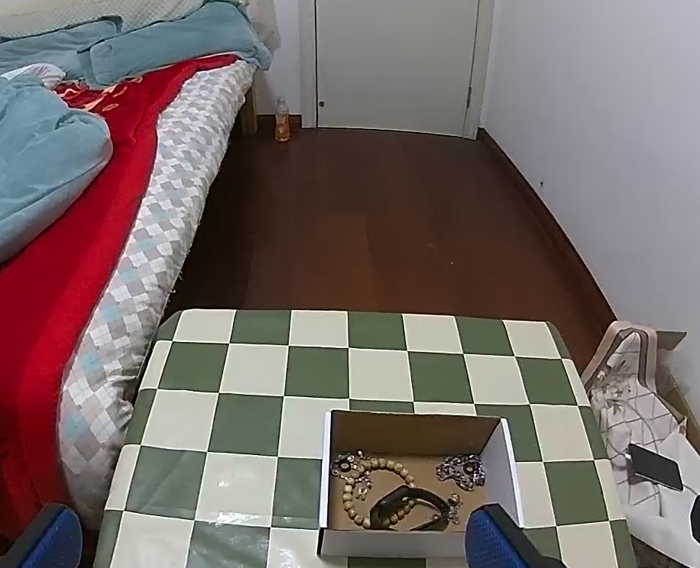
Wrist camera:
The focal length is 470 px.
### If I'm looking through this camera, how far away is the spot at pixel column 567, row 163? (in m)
about 1.536 meters

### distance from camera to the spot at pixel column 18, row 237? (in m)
about 0.591 meters

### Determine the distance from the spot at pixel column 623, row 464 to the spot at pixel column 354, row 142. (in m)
about 1.843 meters

